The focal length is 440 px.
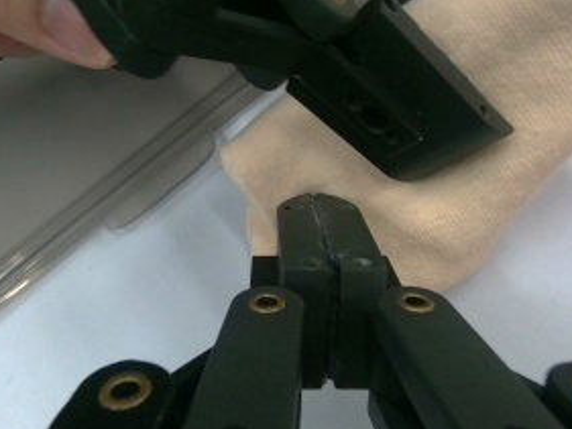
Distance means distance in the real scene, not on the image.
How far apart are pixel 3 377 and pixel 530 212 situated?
0.155m

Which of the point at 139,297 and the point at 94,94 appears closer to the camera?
the point at 139,297

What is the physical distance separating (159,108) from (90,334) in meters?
0.075

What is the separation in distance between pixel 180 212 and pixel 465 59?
0.088 m

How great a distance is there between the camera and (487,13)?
0.087 meters

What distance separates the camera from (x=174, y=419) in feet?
0.161

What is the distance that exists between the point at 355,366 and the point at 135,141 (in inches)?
4.28

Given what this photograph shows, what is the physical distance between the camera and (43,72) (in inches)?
6.67

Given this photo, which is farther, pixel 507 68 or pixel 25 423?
pixel 25 423

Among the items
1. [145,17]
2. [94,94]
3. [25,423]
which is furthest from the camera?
[94,94]

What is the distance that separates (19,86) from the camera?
0.170 m

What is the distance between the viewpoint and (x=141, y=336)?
125mm

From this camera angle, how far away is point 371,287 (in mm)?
66

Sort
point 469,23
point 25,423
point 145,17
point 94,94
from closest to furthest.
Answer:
point 145,17, point 469,23, point 25,423, point 94,94

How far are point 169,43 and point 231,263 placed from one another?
79 millimetres

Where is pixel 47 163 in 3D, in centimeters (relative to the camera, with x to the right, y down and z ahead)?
(-8.3, -1.8, 15.2)

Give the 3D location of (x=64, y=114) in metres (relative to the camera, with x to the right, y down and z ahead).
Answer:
(-0.081, -0.036, 0.159)

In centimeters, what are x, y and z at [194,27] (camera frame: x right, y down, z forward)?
(-1.2, -2.4, 5.5)

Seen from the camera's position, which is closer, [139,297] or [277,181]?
[277,181]

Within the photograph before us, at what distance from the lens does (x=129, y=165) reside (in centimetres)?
14.1

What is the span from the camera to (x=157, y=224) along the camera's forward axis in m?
0.136

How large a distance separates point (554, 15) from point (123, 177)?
0.394 feet

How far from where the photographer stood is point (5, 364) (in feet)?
0.430
